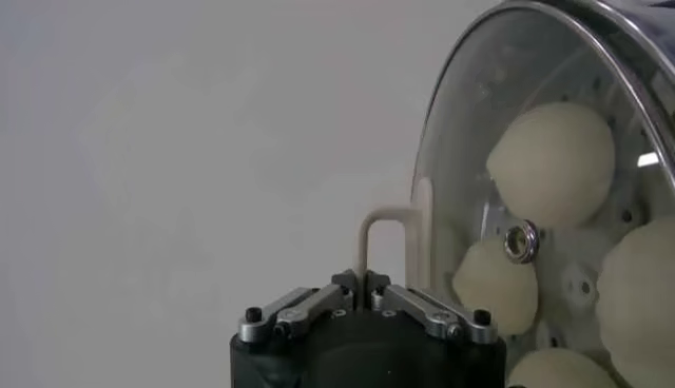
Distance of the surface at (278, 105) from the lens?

~50 centimetres

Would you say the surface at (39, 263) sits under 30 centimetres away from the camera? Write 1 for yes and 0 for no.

0

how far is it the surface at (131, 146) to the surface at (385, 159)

~36 centimetres

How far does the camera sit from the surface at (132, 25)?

~50 centimetres

